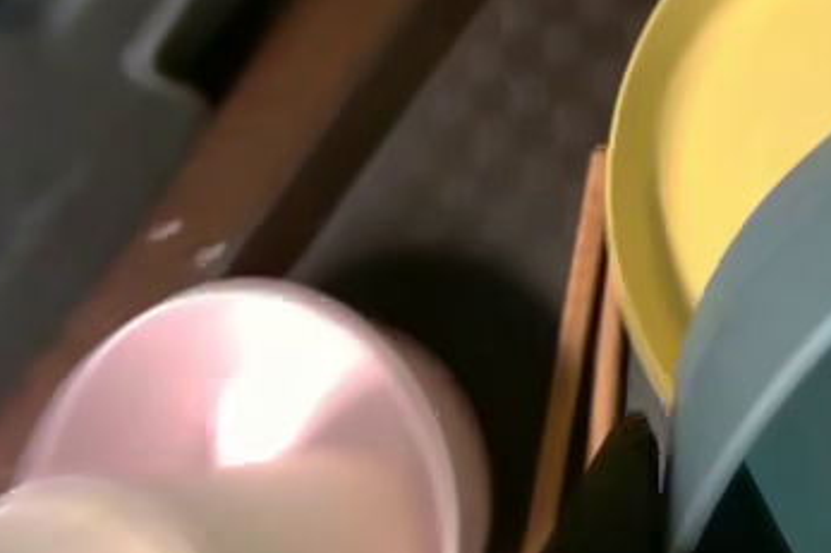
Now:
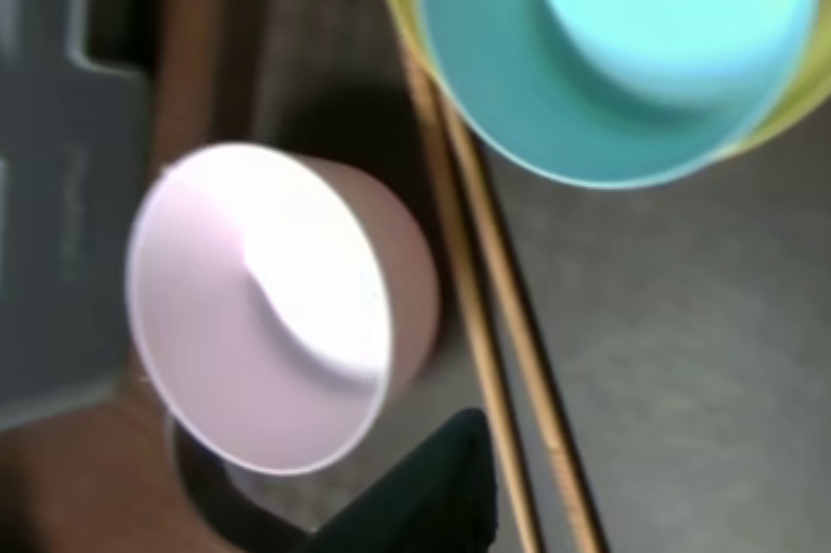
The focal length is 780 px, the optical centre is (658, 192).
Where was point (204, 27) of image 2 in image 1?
[313, 84]
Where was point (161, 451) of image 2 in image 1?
out of view
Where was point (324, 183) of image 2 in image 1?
[425, 392]
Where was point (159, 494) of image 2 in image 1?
out of view
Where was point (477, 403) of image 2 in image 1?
out of view
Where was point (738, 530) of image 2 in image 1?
out of view
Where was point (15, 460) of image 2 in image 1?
out of view
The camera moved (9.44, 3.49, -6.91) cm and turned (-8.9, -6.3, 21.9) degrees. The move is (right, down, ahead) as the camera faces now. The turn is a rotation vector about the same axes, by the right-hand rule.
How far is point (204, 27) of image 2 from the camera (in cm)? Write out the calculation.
Match in image 1: (313, 84)
Lens distortion: small
With the camera's turn undone = (313, 84) rotated by (8.9, 6.3, -21.9) degrees = (366, 87)
Disparity in x = 366 - 204 = 162 px
Pixels from centre = 366 - 658 = -292 px
Depth = (focal length * move right - pixels from centre * move ahead) / disparity = (780 * 9.44 - (-292) * (-6.91)) / 162 = (7363.2 - 2017.72) / 162 = 5345.48 / 162 = 33.0 cm
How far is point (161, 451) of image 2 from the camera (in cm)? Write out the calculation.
Match in image 1: out of view, so can't triangulate
Depth by eye ~ 36.9 cm
